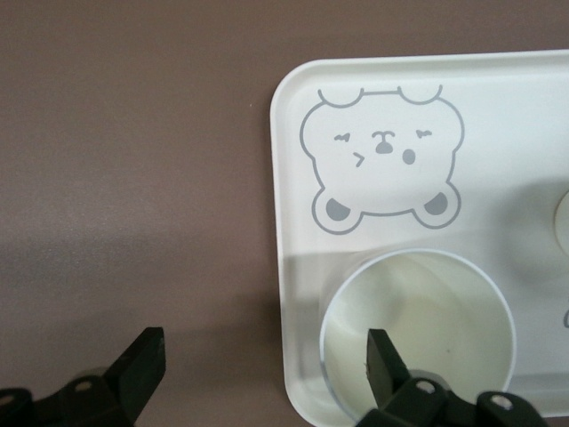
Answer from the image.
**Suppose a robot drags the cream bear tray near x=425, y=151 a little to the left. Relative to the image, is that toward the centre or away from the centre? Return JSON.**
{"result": "toward the centre"}

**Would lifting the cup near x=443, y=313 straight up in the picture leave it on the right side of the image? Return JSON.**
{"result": "yes"}

